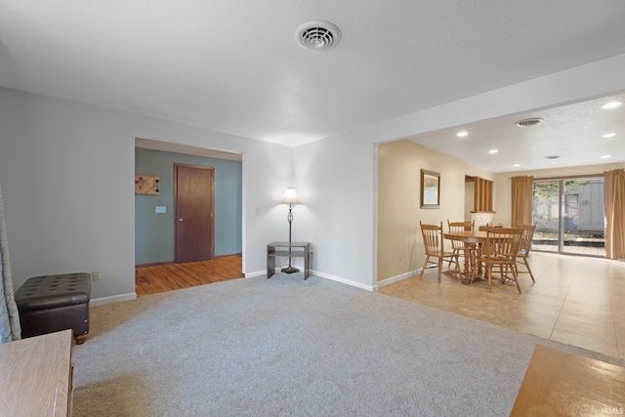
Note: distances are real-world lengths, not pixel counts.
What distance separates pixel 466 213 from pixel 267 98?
695 centimetres

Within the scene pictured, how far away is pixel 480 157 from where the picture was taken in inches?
235

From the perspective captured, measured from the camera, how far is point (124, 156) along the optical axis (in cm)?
333

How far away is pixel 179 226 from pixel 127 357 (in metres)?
3.86

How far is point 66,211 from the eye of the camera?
2988 mm

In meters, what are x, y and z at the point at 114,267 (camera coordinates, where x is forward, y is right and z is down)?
(3.27, -2.44, 0.72)

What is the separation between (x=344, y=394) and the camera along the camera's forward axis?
1675mm

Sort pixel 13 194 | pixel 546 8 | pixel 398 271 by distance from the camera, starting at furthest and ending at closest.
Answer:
pixel 398 271 > pixel 13 194 > pixel 546 8

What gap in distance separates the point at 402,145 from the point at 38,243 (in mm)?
4923

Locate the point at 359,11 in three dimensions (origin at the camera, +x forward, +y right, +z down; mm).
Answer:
(1577, 281, -1172)

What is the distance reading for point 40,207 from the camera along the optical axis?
2.85 metres

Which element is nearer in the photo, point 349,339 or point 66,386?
point 66,386

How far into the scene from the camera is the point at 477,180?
725 centimetres

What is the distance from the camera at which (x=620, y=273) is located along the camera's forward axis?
4.93 meters

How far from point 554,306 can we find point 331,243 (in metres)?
2.94

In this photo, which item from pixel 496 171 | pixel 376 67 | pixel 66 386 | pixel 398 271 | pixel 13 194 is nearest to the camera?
pixel 66 386

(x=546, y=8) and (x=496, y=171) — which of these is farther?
(x=496, y=171)

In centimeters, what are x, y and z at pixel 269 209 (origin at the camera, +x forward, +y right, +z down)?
(479, -78, 2)

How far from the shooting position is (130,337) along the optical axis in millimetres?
2395

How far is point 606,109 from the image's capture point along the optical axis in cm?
307

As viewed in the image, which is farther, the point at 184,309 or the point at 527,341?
the point at 184,309

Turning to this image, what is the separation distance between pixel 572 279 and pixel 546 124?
2.78m

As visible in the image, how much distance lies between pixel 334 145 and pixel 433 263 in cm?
310
